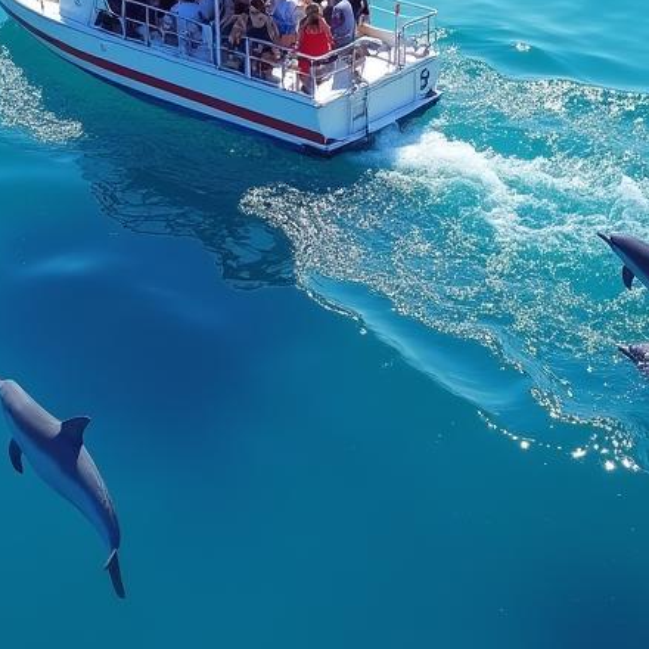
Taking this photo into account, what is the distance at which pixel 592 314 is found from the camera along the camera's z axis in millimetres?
18547

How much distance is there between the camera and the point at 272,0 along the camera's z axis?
2310 cm

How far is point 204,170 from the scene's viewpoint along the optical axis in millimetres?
23479

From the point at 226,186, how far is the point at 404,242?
4.43m

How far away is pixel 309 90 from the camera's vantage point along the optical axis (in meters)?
22.6

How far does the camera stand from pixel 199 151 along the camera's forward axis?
79.0 ft

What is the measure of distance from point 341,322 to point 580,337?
13.6 ft

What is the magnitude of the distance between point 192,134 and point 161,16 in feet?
8.69

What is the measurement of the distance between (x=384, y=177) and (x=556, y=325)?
18.2 feet

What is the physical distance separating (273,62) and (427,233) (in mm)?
5168

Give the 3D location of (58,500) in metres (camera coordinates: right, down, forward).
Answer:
(-3.86, 2.54, 17.25)

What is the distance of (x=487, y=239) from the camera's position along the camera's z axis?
20.1 m

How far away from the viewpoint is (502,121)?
23.5m

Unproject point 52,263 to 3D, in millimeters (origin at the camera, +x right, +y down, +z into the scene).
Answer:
(-5047, -1192, 21456)

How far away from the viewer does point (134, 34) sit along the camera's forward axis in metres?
25.0

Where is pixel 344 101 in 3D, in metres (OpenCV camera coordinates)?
(0.39, -4.53, 22.19)

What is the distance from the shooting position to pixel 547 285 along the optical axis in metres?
19.2
